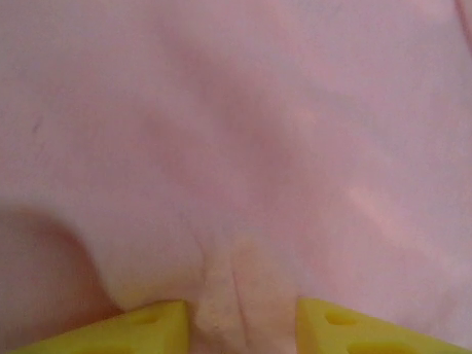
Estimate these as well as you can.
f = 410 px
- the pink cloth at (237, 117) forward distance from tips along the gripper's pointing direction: 3.2 centimeters
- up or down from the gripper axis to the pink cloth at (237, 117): up
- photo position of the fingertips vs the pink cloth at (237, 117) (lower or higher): lower
